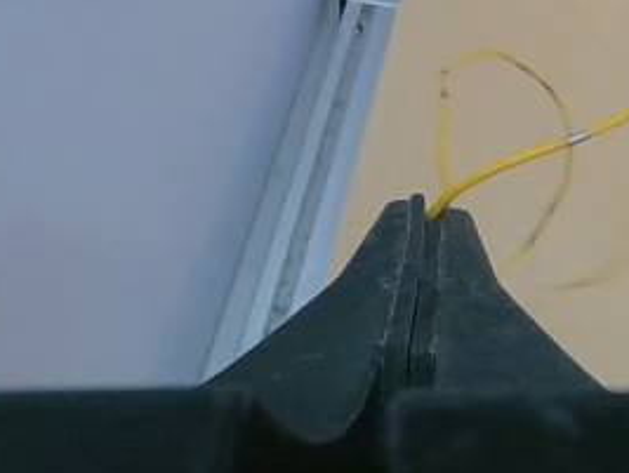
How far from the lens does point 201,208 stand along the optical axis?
414mm

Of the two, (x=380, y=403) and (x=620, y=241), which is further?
(x=620, y=241)

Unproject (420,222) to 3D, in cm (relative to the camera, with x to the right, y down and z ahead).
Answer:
(1.5, -0.2, 13.4)

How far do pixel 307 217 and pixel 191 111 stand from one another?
0.127m

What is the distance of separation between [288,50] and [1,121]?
0.289 meters

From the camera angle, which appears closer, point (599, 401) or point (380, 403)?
point (599, 401)

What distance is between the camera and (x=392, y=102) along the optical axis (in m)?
0.514

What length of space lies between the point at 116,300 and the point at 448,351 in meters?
0.267

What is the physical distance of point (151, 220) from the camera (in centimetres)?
36.0

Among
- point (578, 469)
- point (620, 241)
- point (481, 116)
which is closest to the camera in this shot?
point (578, 469)

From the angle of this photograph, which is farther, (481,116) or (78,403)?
(481,116)

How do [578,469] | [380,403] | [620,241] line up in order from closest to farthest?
1. [578,469]
2. [380,403]
3. [620,241]

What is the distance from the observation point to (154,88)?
1.102 feet

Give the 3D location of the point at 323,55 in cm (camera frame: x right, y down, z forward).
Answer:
(0.6, -11.0, 55.6)

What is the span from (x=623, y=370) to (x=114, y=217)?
245 mm

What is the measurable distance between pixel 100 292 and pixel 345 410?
0.263 meters

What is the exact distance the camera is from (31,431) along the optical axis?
3.7cm

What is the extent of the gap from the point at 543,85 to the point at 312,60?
139mm

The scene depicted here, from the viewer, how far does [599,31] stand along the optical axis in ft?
1.756

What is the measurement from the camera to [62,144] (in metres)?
0.278

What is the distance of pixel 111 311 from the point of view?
33.8cm

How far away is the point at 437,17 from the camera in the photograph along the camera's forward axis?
1.792 feet

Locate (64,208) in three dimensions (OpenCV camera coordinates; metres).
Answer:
(-0.072, -0.009, 0.288)
